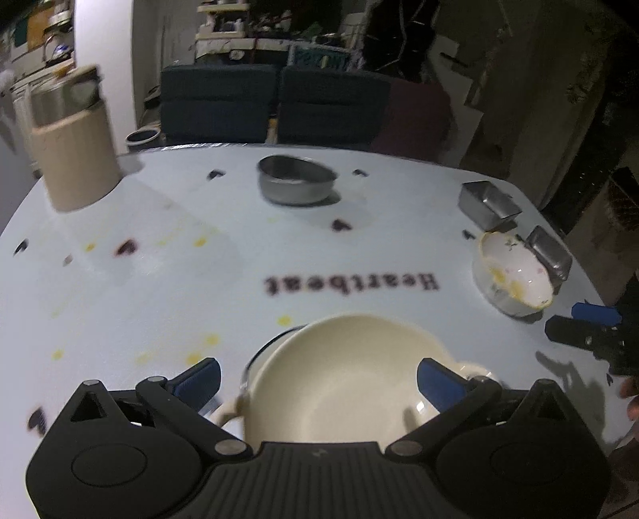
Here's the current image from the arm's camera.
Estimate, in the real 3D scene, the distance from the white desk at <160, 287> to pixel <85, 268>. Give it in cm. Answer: It's about 11.9 cm.
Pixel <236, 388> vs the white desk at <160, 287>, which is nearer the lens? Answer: It looks like pixel <236, 388> is nearer.
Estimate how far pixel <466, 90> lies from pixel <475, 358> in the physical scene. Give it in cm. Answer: Straight line: 229.8 cm.
